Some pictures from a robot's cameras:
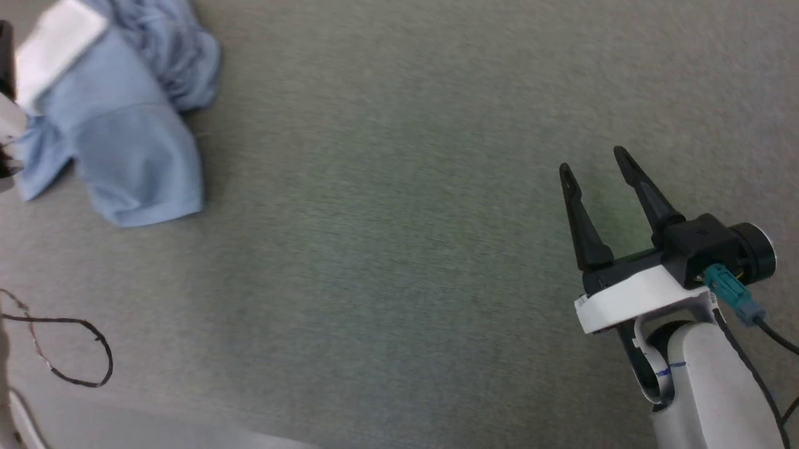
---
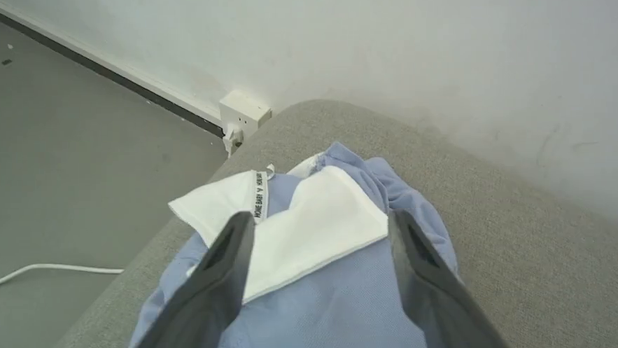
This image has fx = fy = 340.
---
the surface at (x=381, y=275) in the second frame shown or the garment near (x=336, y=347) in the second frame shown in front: the garment near (x=336, y=347) in the second frame shown
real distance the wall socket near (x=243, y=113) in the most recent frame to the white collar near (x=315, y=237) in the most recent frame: 535 millimeters
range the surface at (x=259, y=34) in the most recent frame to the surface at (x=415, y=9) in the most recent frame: 281 millimeters
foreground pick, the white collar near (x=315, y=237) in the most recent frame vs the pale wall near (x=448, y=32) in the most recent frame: the white collar
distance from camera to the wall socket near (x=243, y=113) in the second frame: 707 millimeters
